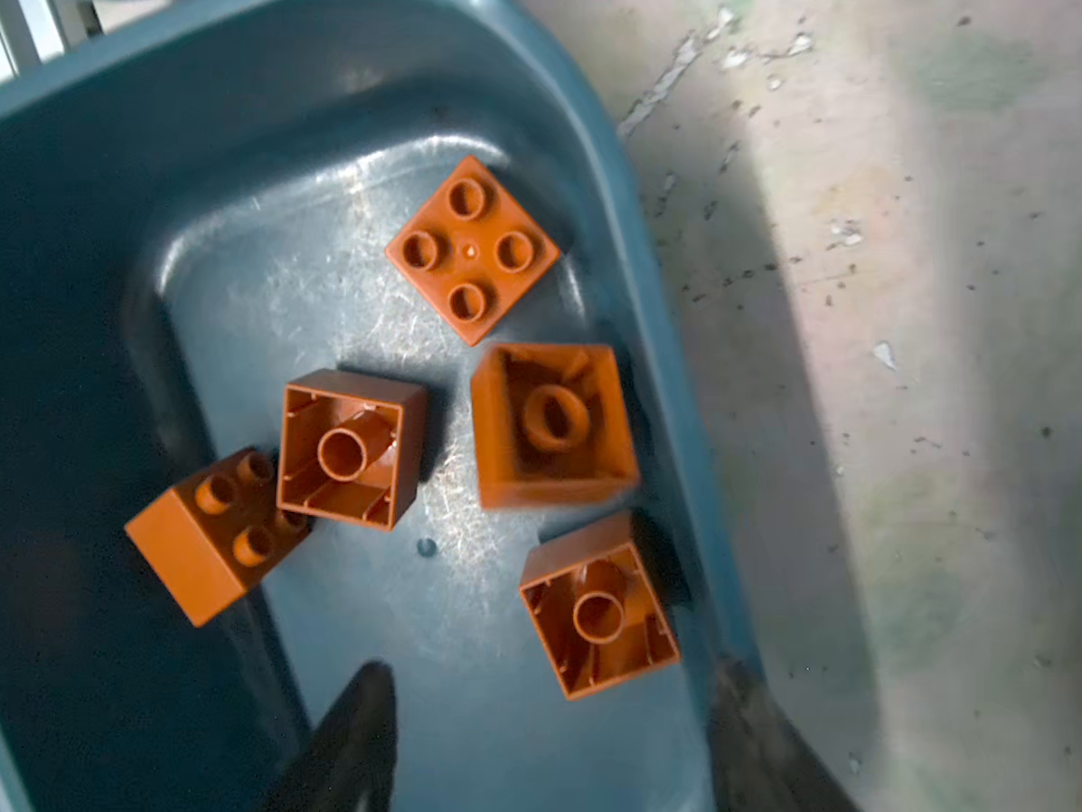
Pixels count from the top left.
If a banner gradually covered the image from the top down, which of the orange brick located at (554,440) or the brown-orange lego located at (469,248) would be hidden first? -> the brown-orange lego
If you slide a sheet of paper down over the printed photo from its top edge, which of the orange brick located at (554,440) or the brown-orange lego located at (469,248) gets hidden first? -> the brown-orange lego
